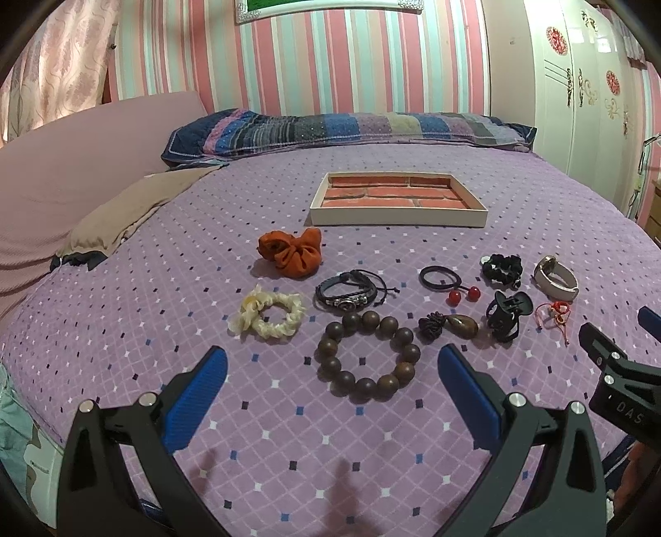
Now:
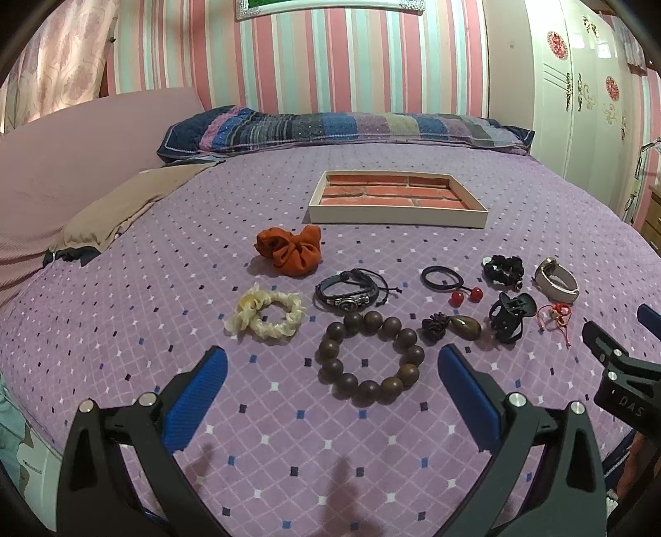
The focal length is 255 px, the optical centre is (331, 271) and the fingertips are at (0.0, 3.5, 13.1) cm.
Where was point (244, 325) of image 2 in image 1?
[246, 325]
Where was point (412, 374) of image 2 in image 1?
[408, 371]
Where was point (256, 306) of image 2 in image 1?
[257, 307]
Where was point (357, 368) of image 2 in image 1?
[355, 366]
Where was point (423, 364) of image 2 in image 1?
[419, 363]
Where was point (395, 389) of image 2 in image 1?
[391, 386]
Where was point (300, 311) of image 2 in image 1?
[299, 311]
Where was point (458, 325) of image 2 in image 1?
[455, 324]
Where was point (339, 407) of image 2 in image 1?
[337, 403]
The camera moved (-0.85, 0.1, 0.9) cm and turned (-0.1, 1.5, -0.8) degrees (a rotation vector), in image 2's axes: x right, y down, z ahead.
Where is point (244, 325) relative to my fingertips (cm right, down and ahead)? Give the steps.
In image 1: (246, 325)
Lens distortion: small
With the camera's turn undone = (246, 325) rotated by (0.1, -1.5, 0.8) degrees = (238, 324)
Parallax in x = 238 − 244 = -6 px, too small to triangulate
Depth by eye ≈ 24.5 cm
Right of the camera ≈ -8.8 cm
Down from the camera ≈ 5.5 cm
From the fingertips = (right, down, depth) − fingertips = (-8.8, 5.5, 24.5) − (0.0, 3.5, 13.1) = (-8.8, 2.0, 11.4) cm
If I closed now, would that point be between the fingertips? no
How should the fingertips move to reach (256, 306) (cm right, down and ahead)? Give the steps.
In image 1: (257, 307)
Lens distortion: small
With the camera's turn undone = (257, 307) rotated by (0.1, -1.5, 0.8) degrees = (249, 306)
Parallax in x = 249 − 256 = -7 px, too small to triangulate
Depth by eye ≈ 25.5 cm
Right of the camera ≈ -7.8 cm
Down from the camera ≈ 3.6 cm
From the fingertips = (right, down, depth) − fingertips = (-7.8, 3.6, 25.5) − (0.0, 3.5, 13.1) = (-7.8, 0.1, 12.4) cm
If I closed now, would that point be between the fingertips? no
